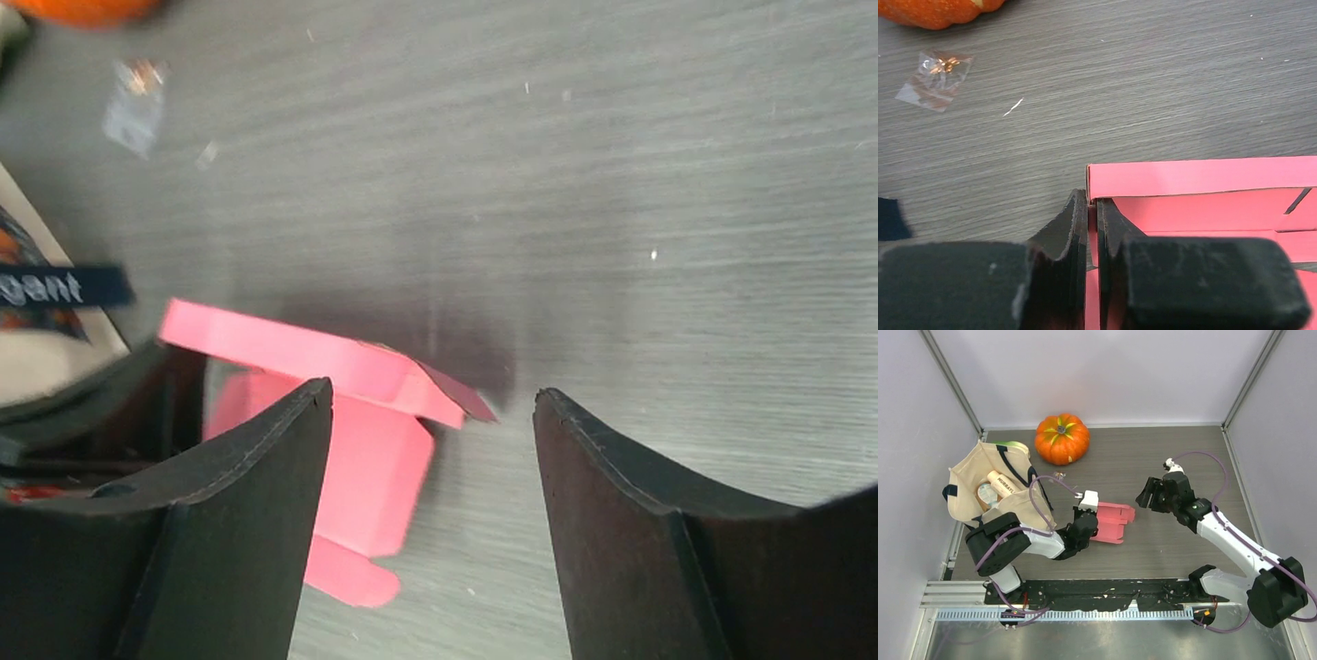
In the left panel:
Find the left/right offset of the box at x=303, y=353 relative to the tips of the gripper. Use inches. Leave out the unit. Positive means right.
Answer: -2.4
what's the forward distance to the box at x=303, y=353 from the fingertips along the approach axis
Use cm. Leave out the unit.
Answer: 6.8
